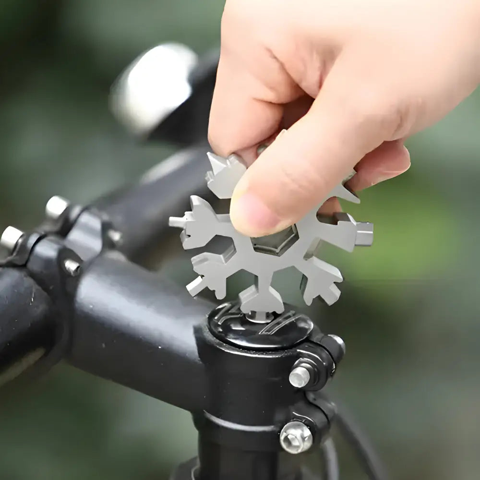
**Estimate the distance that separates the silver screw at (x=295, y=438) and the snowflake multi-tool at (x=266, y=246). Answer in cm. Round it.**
My estimate is 6 cm.

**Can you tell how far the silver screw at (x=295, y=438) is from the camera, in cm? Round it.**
31 cm or so.

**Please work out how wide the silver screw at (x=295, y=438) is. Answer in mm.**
Somewhere near 10 mm.

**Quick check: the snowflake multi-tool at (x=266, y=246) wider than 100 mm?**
no

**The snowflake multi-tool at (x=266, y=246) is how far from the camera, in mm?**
Estimated at 309 mm.

